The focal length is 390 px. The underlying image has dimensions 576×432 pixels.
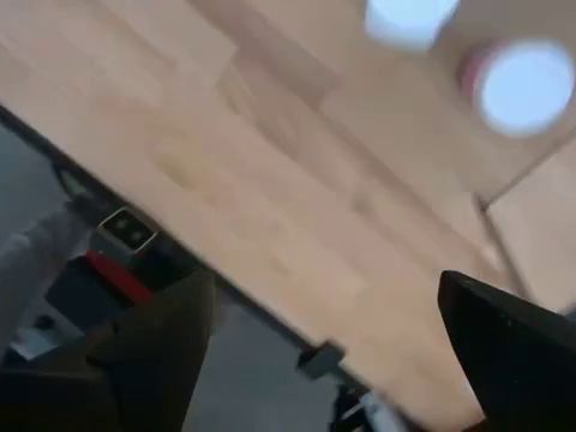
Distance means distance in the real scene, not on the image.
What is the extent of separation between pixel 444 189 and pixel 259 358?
1.522 metres

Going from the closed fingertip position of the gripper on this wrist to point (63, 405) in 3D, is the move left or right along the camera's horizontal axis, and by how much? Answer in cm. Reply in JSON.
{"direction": "left", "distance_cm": 4.0}

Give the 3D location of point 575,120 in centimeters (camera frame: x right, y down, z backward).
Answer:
(21.3, -7.1, -28.1)

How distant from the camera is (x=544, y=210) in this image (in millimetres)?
312

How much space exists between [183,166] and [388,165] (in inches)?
7.49

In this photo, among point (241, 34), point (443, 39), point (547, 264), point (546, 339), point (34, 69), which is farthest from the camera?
point (34, 69)

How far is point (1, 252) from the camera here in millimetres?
926

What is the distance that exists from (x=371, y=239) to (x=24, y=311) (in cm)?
88.3

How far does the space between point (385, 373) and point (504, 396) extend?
37.6 cm

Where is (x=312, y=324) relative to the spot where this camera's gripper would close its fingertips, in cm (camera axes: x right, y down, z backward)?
(1.4, 9.8, -30.9)

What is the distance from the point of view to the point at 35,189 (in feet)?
4.889

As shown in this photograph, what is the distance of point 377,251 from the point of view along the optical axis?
1.190 feet

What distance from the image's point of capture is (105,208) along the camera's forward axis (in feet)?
1.282

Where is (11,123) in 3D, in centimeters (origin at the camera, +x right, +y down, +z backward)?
(-28.2, -9.5, -39.9)

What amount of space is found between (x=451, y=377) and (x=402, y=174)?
0.766ft

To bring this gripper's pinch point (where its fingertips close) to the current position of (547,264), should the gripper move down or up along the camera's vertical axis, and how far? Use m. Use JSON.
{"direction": "down", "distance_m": 0.023}

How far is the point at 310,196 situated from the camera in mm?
355

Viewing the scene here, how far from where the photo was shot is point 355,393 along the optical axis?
1.459 feet

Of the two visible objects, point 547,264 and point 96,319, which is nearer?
point 547,264

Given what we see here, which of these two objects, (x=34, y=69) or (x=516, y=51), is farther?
(x=34, y=69)

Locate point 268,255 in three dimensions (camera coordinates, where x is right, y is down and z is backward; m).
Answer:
(-0.020, 0.039, -0.393)

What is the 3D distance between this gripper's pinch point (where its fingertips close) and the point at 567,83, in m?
0.148

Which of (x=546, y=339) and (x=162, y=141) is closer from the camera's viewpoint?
(x=546, y=339)

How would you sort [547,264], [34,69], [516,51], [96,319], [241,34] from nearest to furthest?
[516,51], [241,34], [547,264], [34,69], [96,319]

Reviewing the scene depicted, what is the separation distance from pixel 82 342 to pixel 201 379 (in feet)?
6.392

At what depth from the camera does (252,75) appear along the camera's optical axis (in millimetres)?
320

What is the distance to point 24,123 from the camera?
0.396m
